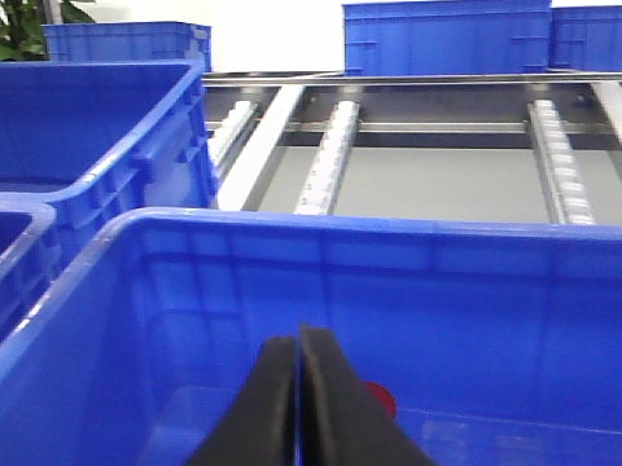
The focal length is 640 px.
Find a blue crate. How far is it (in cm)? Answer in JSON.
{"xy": [460, 36], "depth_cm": 134.0}
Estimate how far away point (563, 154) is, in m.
0.832
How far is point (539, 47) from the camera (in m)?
1.315
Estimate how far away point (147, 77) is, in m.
0.744
